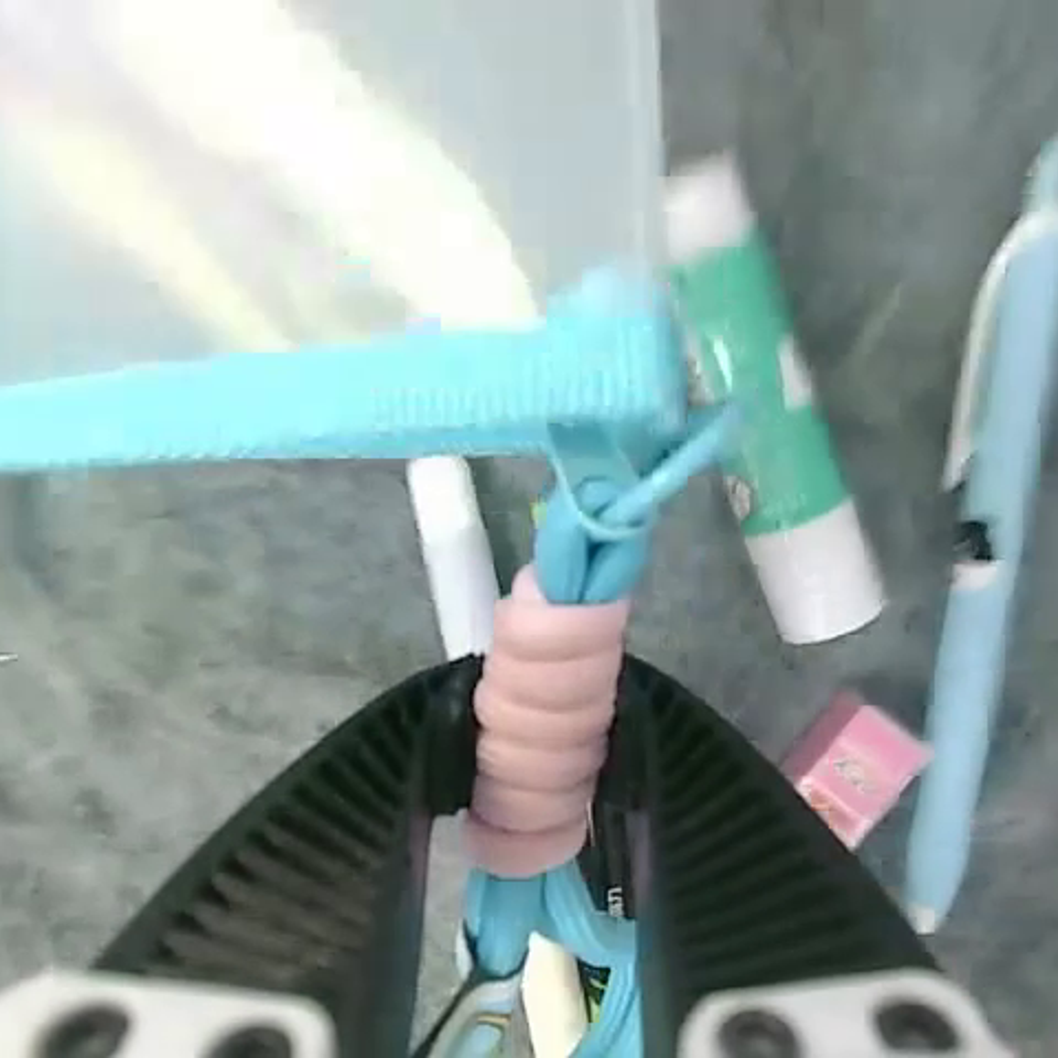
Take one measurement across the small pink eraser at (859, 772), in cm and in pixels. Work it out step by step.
Physical size ≈ 2.1 cm
Edge pixels: (808, 730), (896, 803)
Size in the image = √((896 - 808)² + (803 - 730)²) = 114 px
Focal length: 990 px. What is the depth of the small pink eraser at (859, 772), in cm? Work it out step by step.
Depth = focal length × physical size / size in the image = 990 × 2.1 / 114 = 18.2 cm
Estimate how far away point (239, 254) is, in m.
0.177
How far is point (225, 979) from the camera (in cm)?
7.8
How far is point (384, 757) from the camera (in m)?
0.106
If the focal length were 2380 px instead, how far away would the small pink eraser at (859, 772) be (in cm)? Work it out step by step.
Depth = focal length × physical size / size in the image = 2380 × 2.1 / 114 = 43.8 cm
